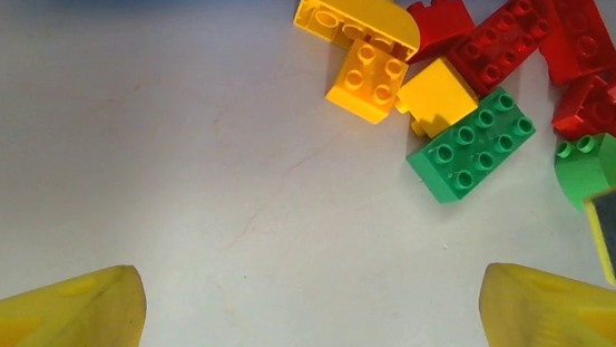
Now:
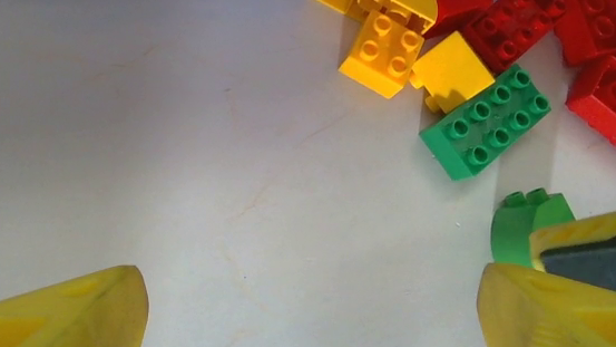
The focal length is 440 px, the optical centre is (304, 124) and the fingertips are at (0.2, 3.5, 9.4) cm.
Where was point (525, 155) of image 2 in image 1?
[510, 178]
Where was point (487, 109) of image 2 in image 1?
[471, 134]
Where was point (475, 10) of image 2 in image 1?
[457, 36]
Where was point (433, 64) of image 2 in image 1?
[418, 89]
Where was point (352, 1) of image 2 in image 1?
[337, 30]
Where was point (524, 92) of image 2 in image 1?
[508, 115]
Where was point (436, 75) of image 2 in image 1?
[420, 100]
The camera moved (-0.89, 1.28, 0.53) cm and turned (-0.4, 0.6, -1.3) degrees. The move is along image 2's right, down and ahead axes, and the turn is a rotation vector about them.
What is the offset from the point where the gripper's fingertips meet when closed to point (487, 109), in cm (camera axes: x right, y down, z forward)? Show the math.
Same point in image 1: (471, 134)
Lens distortion: small
Without the rotation = (471, 134) rotated by (0.4, -0.6, 1.3) degrees = (465, 135)
Shift in y = 135 - 109 = 26 px
Pixels from centre = 135 - 124 = 11 px
Depth = (focal length * move down - pixels from centre * move ahead) / shift = (440 * 1.28 - 11 * 0.53) / 26 = (563.2 - 5.83) / 26 = 557.37 / 26 = 21.4 cm
Right of the camera = (x - centre x) * depth / focal length = (487 - 304) * 21.4 / 440 = 8.9 cm
Down from the camera = (y - centre y) * depth / focal length = (109 - 124) * 21.4 / 440 = -0.7 cm
From the fingertips = (right, down, depth) - fingertips = (8.9, -0.7, 21.4) - (0.2, 3.5, 9.4) = (8.7, -4.2, 12.0) cm
Between the fingers? no
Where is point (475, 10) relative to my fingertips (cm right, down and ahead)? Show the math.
Same point in image 1: (457, 36)
Lens distortion: small
Without the rotation = (457, 36) rotated by (0.4, -0.6, 1.3) degrees = (454, 37)
Shift in y = 37 - 10 = 27 px
Pixels from centre = 37 - 124 = -87 px
Depth = (focal length * move down - pixels from centre * move ahead) / shift = (440 * 1.28 - (-87) * 0.53) / 27 = (563.2 - (-46.11)) / 27 = 609.31 / 27 = 22.6 cm
Right of the camera = (x - centre x) * depth / focal length = (475 - 304) * 22.6 / 440 = 8.8 cm
Down from the camera = (y - centre y) * depth / focal length = (10 - 124) * 22.6 / 440 = -5.9 cm
From the fingertips = (right, down, depth) - fingertips = (8.8, -5.9, 22.6) - (0.2, 3.5, 9.4) = (8.6, -9.4, 13.2) cm
Between the fingers? no
